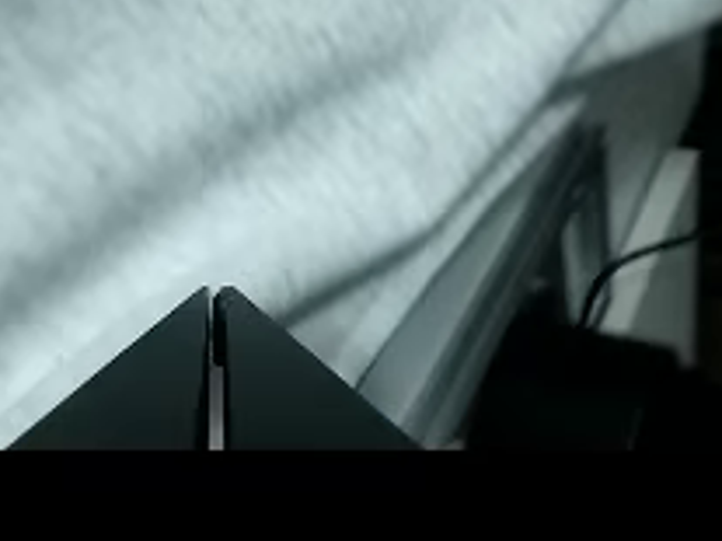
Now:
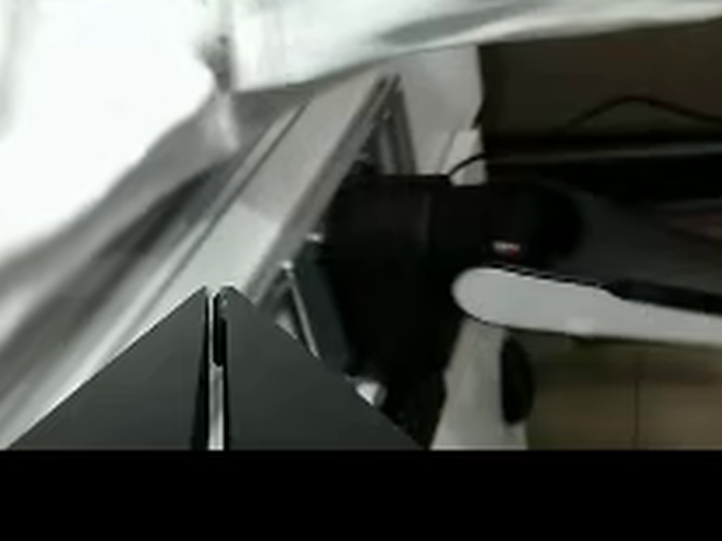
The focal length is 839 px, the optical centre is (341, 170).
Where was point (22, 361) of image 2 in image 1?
out of view
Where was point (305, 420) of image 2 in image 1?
on the gripper
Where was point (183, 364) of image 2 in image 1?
on the gripper
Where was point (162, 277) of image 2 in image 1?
out of view
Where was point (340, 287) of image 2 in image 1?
out of view
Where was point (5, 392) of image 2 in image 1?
out of view
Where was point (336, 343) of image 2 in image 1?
out of view
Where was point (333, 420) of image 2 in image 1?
on the gripper
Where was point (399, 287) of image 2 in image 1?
out of view
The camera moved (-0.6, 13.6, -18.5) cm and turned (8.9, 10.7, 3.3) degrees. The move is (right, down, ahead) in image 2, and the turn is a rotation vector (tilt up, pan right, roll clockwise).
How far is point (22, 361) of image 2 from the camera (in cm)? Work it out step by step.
In image 1: out of view, so can't triangulate
Depth by eye ≈ 29.4 cm
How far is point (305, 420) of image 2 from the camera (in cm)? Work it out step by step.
In image 1: it moves with the camera, so can't triangulate
Depth by eye ≈ 10.6 cm
